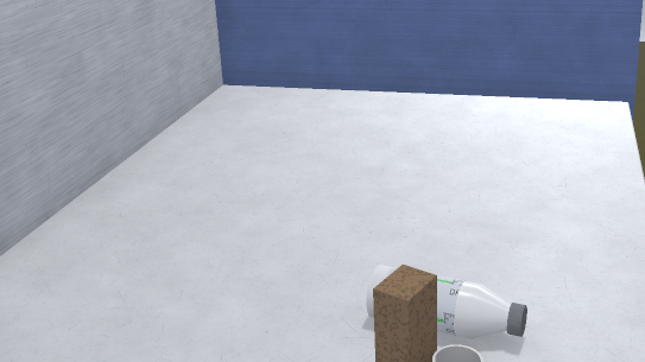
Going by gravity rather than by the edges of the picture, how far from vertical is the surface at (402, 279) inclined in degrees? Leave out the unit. 90
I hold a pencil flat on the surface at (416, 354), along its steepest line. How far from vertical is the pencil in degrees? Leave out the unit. 0
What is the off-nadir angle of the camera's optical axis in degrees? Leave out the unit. 65
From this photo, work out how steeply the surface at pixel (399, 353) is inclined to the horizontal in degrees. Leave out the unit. 90
